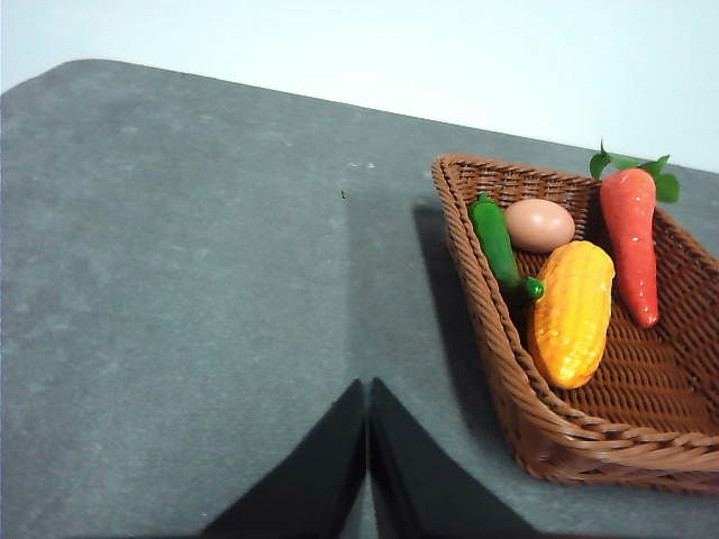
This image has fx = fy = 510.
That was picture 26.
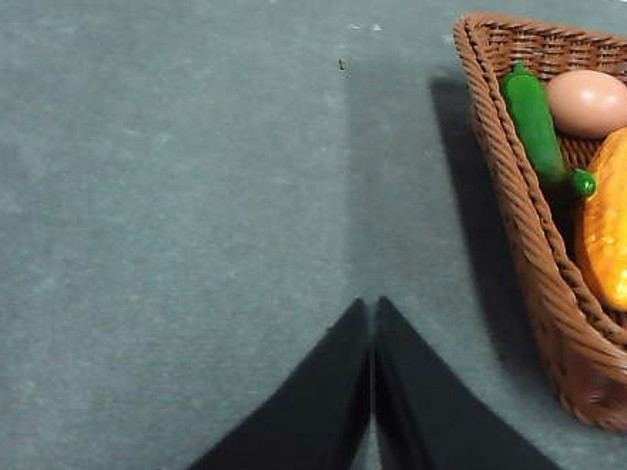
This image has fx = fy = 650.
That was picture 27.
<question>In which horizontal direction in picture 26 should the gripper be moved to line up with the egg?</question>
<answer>right</answer>
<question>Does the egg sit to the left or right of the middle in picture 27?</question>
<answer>right</answer>
